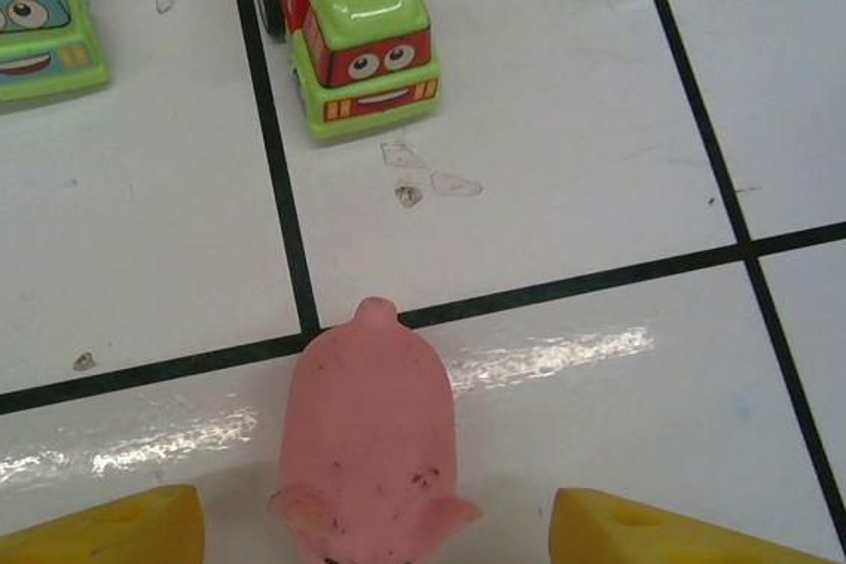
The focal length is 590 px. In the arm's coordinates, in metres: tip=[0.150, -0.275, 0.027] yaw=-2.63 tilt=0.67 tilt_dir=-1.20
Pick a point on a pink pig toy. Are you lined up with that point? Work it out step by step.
Pink pig toy: at (367, 502)
Going straight down, the gripper lands at: (376, 515)
Error right in the picture: about -0.001 m
Error up in the picture: about 0.003 m
Picture right, in the arm's axes = (cos(yaw), sin(yaw)) = (cos(-2.63), sin(-2.63)) = (-0.872, -0.490)
Picture up, in the arm's axes = (-sin(yaw), cos(yaw)) = (0.490, -0.872)
Move = error right * picture right + error up * picture up = -0.001 * (-0.872, -0.490) + 0.003 * (0.490, -0.872) = (0.002, -0.002) m
New position = tip + move = (0.150, -0.275) + (0.002, -0.002) = (0.152, -0.277) m
Length of the move = sqrt(0.002^2 + (-0.002)^2) = 0.003 m
Lined up (within 0.02 m)? 0.003 < 0.02, so yes
